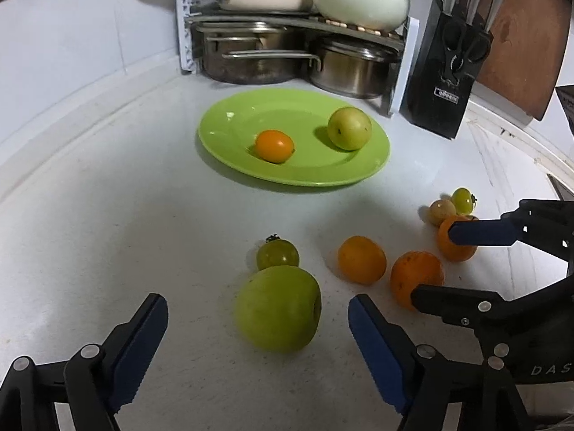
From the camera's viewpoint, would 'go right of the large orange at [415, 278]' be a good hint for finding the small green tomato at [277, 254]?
no
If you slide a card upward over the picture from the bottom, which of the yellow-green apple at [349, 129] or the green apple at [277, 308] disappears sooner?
the green apple
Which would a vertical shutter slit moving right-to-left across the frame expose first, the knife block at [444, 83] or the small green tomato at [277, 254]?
the knife block
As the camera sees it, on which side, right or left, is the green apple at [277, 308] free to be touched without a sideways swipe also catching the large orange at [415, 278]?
left
